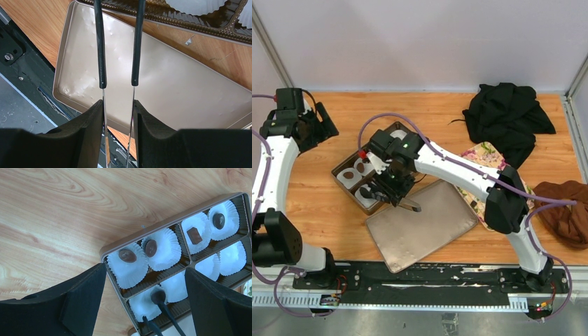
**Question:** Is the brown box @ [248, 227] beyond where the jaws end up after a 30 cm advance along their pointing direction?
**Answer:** No

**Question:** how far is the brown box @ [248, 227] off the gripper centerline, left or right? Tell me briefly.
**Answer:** Probably 22.4 cm right.

